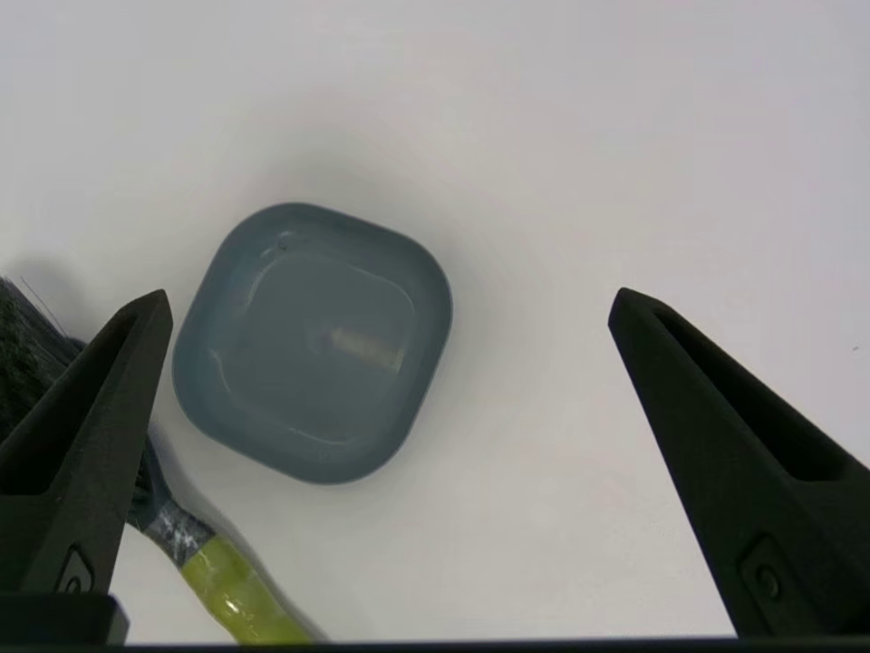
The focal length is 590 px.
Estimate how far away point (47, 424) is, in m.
0.084
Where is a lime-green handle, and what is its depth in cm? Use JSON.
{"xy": [227, 583], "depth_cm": 28.0}
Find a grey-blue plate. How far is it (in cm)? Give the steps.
Location: (315, 327)
Endpoints: (259, 461), (363, 221)
Span in the image = √((363 - 259)² + (461 - 221)²) = 262 px
Physical span ≈ 14.0 cm
Distance = focal length · physical span / span in the image = 590 · 14.0 / 262 = 31.5 cm
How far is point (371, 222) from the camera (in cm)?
31.2
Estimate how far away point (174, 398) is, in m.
0.335
